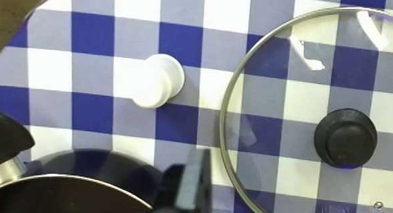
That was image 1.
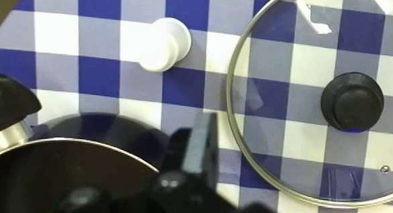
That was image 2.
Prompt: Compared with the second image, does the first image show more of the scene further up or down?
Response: up

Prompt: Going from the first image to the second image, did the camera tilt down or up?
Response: down

